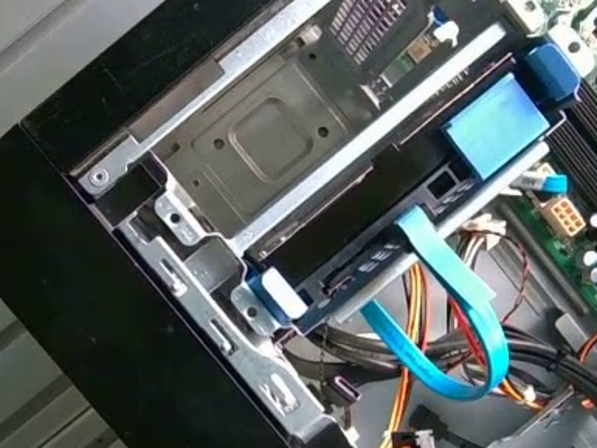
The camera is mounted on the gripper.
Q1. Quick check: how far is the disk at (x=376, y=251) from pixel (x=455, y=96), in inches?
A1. 2.1

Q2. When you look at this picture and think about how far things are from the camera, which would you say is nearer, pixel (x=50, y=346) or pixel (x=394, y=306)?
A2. pixel (x=50, y=346)

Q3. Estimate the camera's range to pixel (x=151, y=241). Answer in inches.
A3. 6.7

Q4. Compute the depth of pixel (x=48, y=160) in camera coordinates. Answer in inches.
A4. 6.3

